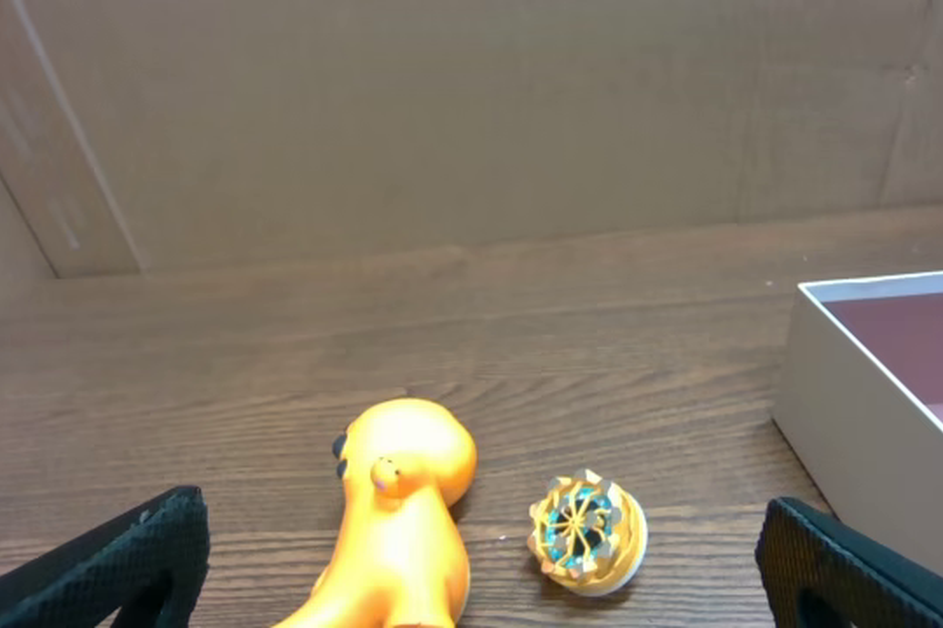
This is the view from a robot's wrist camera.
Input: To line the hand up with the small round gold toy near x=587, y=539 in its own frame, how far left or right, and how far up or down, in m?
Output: right: 0.044, then down: 0.123
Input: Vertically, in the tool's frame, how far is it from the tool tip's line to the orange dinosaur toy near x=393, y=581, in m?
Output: down: 0.103
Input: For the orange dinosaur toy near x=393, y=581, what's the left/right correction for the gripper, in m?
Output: left: 0.033
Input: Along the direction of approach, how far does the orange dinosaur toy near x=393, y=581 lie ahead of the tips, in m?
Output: 0.069
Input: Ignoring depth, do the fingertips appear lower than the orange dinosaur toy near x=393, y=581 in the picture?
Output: no
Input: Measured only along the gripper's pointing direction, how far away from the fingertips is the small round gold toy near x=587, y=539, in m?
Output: 0.107
